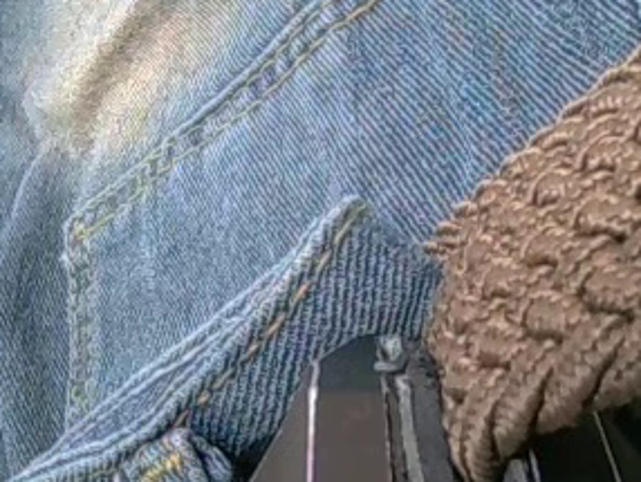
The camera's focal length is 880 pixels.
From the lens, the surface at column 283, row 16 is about 15 cm away.
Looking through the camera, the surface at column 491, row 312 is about 7 cm away.
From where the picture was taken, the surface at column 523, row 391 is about 7 cm away.
